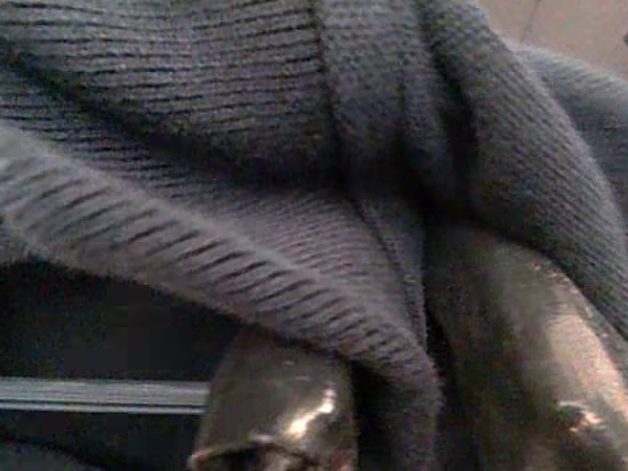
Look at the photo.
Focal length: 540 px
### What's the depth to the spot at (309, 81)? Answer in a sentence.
Relative to the camera, the spot at (309, 81) sits at a depth of 6.4cm.

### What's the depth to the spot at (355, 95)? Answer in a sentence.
Relative to the camera, the spot at (355, 95) sits at a depth of 6.3cm.

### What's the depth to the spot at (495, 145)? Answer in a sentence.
Relative to the camera, the spot at (495, 145) sits at a depth of 6.3cm.

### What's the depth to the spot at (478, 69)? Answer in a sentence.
Relative to the camera, the spot at (478, 69) sits at a depth of 6.1cm.

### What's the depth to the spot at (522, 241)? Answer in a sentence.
Relative to the camera, the spot at (522, 241) sits at a depth of 7.0cm.

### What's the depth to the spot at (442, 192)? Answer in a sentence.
Relative to the camera, the spot at (442, 192) sits at a depth of 7.2cm.

